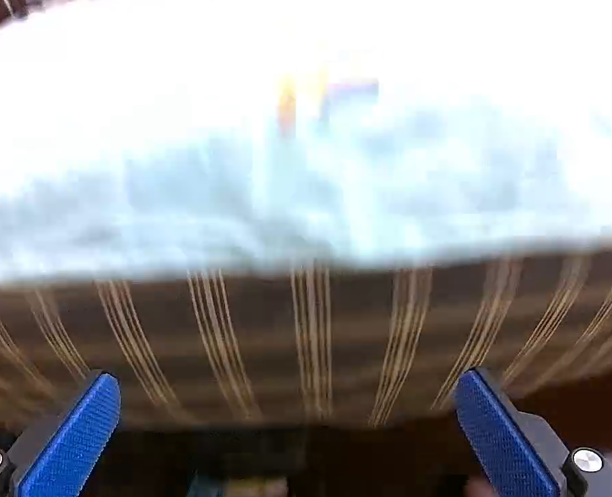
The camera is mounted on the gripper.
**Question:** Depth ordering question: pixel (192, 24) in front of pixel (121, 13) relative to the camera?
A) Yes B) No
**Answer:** A

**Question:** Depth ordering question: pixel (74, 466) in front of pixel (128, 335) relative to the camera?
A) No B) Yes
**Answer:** B

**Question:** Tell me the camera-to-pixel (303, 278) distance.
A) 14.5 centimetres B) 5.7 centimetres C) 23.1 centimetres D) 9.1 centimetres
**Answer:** A

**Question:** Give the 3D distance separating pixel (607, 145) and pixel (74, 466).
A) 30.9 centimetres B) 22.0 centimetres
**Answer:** B

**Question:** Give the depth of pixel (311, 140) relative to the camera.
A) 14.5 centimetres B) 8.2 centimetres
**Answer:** A

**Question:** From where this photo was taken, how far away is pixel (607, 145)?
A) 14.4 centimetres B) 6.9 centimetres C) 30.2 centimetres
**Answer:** A

